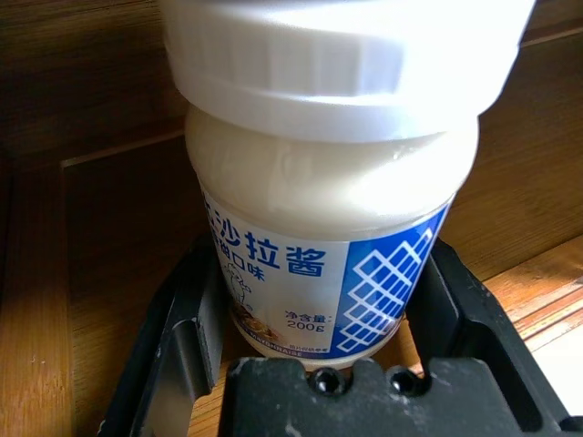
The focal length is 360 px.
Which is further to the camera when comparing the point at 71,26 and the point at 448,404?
the point at 71,26

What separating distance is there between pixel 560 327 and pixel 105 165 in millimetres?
190

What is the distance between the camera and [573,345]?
0.328 ft

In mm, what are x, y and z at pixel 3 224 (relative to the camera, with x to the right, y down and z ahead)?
(-116, 2, 143)

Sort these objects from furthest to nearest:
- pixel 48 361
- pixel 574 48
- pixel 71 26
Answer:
pixel 574 48 → pixel 71 26 → pixel 48 361

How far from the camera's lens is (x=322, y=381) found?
61mm

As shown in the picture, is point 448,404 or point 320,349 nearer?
point 448,404

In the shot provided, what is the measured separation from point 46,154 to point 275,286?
0.155m

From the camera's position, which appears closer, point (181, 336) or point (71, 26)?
point (181, 336)

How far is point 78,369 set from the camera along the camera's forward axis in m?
0.105

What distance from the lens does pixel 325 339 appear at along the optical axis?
8.0 centimetres

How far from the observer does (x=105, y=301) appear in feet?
0.395

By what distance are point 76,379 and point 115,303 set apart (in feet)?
0.082

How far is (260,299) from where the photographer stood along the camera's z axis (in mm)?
75

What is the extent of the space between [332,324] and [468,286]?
0.099 feet

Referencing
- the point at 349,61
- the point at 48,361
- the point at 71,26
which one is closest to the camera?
the point at 349,61

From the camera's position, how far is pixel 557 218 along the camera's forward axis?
0.454 ft

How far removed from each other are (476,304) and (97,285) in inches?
4.66

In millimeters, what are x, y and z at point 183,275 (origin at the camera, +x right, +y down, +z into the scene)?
(-24, 13, 81)

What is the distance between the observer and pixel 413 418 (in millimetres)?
53

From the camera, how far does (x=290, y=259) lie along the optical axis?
0.208 feet

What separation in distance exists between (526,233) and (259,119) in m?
0.126

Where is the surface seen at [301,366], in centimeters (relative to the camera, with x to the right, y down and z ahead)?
(0.2, 2.5, 6.0)
